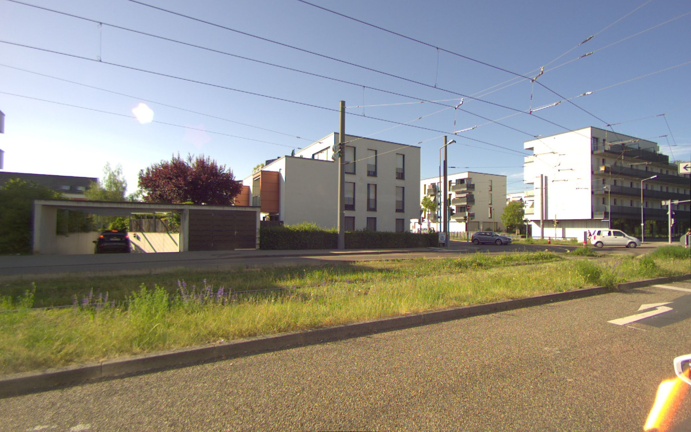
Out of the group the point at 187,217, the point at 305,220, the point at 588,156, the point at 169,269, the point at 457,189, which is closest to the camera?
the point at 169,269

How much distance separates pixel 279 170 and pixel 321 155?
16.9 feet

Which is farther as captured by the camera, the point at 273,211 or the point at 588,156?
the point at 588,156

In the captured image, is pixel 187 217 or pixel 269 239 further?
pixel 269 239

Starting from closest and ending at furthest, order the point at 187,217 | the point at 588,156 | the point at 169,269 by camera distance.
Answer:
the point at 169,269, the point at 187,217, the point at 588,156

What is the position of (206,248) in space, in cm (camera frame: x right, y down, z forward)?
(-807, 162, 2025)

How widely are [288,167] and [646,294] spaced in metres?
22.9

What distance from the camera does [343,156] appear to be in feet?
97.8

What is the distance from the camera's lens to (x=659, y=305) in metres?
6.46

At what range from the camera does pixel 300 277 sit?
9975mm

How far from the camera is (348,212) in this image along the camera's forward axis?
1175 inches

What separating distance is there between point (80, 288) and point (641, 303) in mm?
11596

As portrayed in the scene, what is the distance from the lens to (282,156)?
88.8 feet

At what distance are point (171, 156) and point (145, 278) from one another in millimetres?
19794

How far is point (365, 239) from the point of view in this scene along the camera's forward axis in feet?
85.2

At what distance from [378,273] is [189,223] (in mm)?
13778

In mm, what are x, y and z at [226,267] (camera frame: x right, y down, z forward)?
(-3990, 1550, 11672)

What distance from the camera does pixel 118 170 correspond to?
52456 mm

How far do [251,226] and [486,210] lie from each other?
66.9m

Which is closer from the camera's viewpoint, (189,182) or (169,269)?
(169,269)

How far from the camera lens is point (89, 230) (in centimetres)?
2961

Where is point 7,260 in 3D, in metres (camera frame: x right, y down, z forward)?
(-13.27, 1.57, 13.79)

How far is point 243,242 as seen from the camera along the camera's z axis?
852 inches
